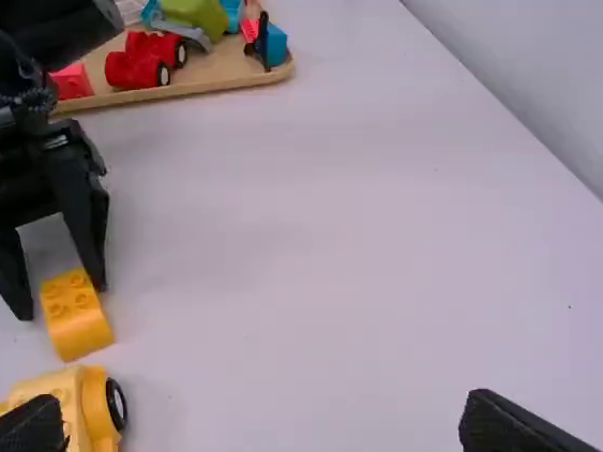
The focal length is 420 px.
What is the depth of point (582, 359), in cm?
24.9
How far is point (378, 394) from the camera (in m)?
0.238
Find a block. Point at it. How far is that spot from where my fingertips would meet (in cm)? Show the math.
Where the fingertips would meet: at (264, 416), depth ≈ 9.5 cm
Block: at (78, 326), depth ≈ 24.8 cm
Forward = object depth − fingertip depth = 24.8 − 9.5 = 15.3 cm
Right of the fingertips ≈ -10.9 cm
Down from the fingertips ≈ 0.3 cm
Distance = √(forward² + right² + down²) = √(15.3² + (-10.9)² + 0.3²) = 18.8 cm
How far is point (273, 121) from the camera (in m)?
0.404
